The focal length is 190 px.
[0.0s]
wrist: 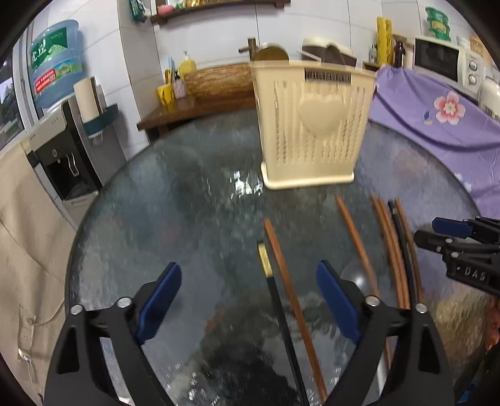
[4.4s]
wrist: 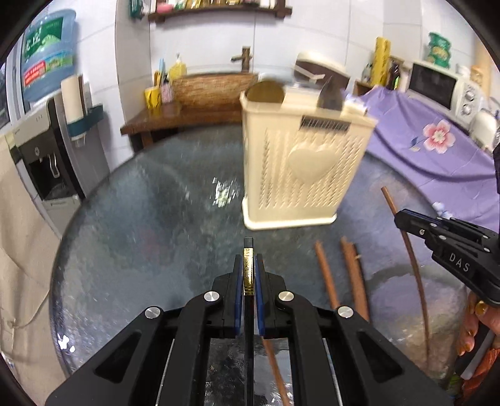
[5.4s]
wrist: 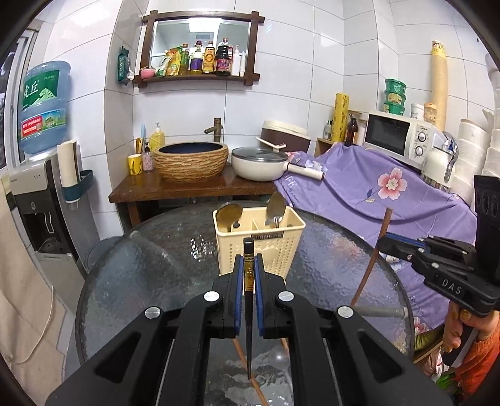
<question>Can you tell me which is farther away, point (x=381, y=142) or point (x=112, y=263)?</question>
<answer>point (x=381, y=142)</answer>
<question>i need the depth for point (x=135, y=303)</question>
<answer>about 29.6 centimeters</answer>
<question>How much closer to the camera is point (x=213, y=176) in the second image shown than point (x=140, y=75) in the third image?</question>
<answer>43.3 centimeters</answer>
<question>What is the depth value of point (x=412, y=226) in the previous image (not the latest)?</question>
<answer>about 13.3 centimeters</answer>
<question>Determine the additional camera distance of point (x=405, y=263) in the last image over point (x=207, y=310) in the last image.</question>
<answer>about 49.9 centimeters</answer>
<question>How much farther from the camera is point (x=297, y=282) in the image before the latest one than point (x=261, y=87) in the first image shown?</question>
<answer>4.1 centimeters</answer>
